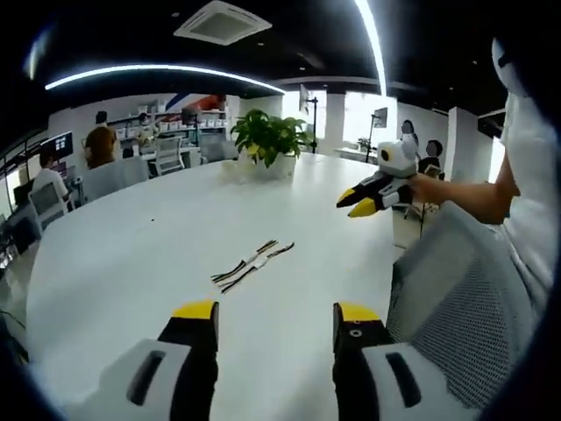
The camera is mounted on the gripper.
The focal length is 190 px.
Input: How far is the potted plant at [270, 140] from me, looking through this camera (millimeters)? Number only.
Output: 740
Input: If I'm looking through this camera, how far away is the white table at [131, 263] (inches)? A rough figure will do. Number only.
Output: 11
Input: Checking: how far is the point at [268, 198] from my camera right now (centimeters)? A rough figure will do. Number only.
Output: 62
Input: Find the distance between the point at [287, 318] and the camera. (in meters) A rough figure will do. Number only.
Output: 0.22
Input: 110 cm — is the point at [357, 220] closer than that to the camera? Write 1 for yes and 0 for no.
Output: 1
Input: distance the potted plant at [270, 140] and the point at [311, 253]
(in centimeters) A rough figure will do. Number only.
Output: 56
